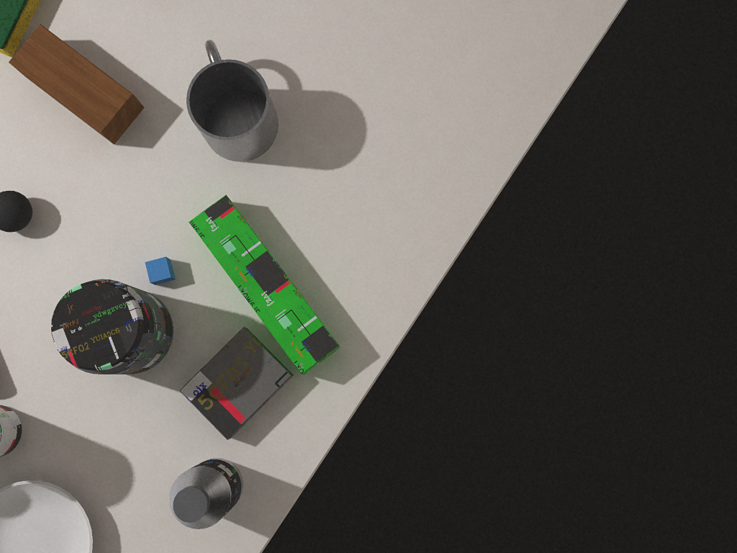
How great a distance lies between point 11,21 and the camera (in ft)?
3.015

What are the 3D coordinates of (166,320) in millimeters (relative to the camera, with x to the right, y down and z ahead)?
(-202, 44, 881)

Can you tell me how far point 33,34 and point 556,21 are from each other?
550 millimetres

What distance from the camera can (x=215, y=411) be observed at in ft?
2.884

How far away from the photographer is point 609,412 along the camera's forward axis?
1756 millimetres

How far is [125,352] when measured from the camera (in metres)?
0.785

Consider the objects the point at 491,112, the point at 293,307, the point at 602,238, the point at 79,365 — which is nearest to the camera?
the point at 79,365

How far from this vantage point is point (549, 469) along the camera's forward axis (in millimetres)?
1744

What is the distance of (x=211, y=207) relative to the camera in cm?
88.9

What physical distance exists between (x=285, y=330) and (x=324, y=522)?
3.145 feet

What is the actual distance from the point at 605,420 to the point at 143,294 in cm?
117.3

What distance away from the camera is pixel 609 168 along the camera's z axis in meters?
1.810

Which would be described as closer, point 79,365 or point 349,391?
point 79,365

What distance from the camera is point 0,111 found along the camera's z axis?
93.9 centimetres

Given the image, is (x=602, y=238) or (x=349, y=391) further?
(x=602, y=238)

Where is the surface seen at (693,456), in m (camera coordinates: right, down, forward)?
(0.646, 0.358, 1.747)

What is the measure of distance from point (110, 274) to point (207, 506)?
0.938ft
